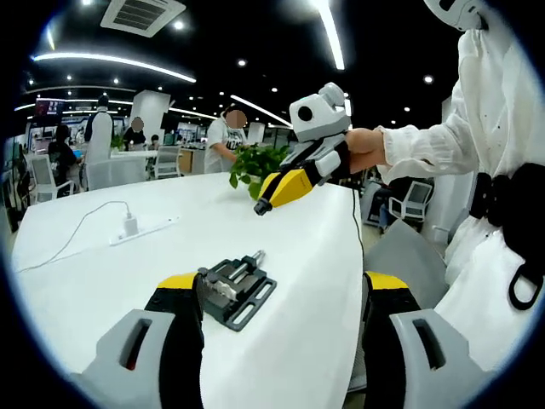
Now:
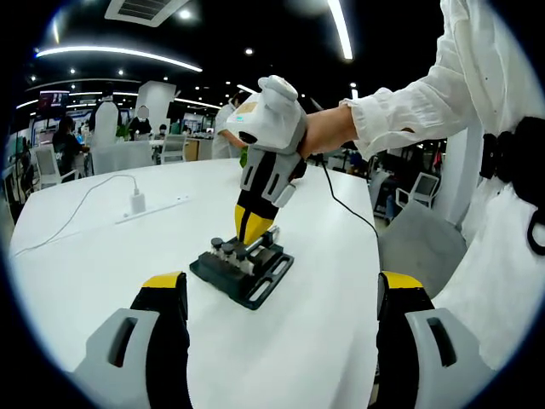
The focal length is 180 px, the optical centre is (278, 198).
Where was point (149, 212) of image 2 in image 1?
[142, 234]
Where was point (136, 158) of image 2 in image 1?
[130, 173]
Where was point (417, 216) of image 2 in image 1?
[404, 237]
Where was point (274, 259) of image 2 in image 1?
[258, 284]
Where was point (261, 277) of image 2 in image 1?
[244, 301]
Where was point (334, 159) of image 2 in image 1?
hidden
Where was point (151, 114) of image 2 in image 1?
[145, 125]
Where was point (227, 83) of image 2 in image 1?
[221, 93]
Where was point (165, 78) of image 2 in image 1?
[160, 88]
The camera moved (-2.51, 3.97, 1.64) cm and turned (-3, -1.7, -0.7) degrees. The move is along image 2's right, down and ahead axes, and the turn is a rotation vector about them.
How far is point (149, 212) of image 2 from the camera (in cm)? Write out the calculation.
Same point in image 1: (142, 234)
Lens distortion: too large to triangulate
Depth ≈ 40.1 cm
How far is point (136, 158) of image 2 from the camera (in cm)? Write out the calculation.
Same point in image 1: (130, 173)
Lens distortion: too large to triangulate
Depth ≈ 88.9 cm
